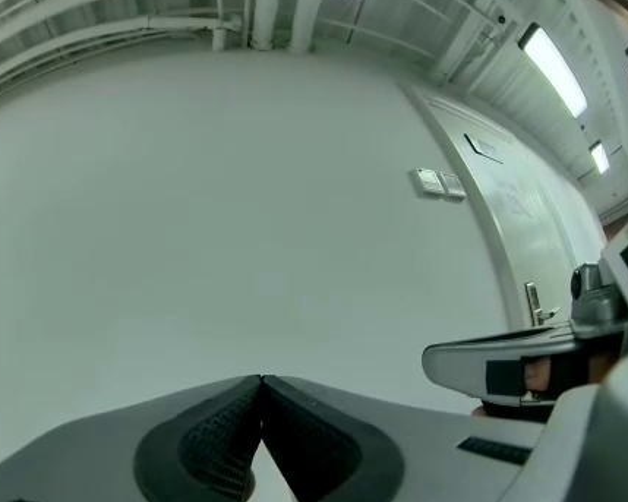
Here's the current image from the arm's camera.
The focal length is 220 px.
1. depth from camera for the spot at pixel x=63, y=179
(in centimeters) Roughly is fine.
32 cm.
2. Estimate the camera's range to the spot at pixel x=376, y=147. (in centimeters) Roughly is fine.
67 cm.
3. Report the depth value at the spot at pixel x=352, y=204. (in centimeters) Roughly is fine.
53 cm.
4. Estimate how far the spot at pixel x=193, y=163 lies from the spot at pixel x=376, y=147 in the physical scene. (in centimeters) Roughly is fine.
53 cm.
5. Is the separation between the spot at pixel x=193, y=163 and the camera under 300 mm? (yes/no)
No.
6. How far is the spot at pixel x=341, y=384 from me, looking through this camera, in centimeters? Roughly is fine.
35 cm.
